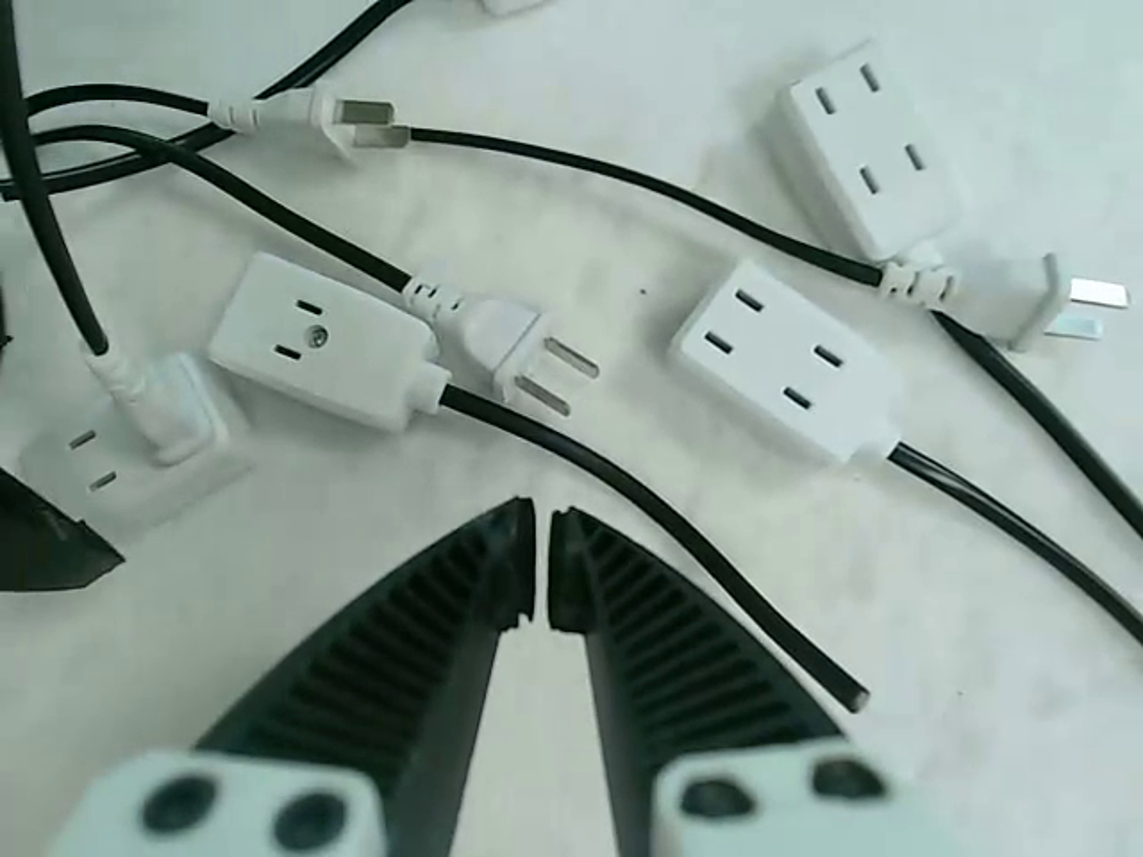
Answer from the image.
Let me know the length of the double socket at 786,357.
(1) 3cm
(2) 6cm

2

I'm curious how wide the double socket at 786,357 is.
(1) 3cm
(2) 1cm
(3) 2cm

1

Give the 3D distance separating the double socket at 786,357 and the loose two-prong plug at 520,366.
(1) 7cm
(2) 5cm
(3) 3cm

1

